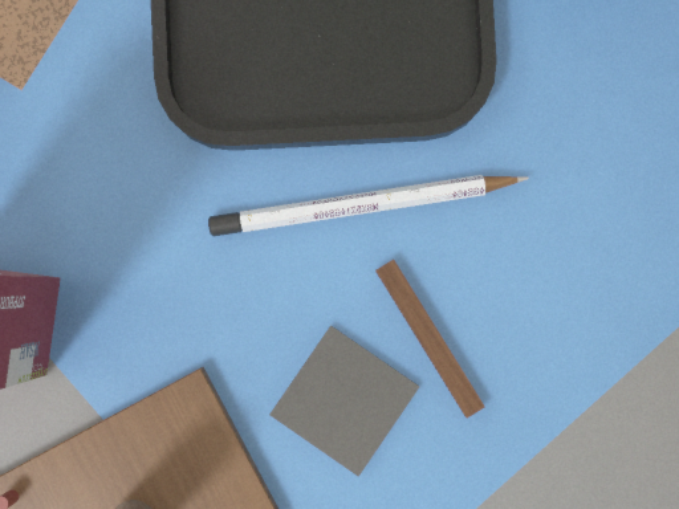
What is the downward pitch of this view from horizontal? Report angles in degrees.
88°
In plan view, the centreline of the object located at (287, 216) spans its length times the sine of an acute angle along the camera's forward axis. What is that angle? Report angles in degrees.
9°
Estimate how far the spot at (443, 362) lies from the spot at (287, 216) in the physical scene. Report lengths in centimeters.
9.3 centimetres
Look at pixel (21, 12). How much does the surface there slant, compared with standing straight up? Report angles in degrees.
43°
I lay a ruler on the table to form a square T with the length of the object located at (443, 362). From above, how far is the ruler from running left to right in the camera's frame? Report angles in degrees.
32°
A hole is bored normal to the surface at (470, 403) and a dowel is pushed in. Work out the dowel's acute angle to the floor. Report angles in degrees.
89°
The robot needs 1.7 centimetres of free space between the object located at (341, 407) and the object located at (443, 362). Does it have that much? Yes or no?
no
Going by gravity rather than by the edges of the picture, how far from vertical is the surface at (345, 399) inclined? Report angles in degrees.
90°
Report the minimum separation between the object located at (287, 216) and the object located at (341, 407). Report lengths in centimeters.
4.6 centimetres
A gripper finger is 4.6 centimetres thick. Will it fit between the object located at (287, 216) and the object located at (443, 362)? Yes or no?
no
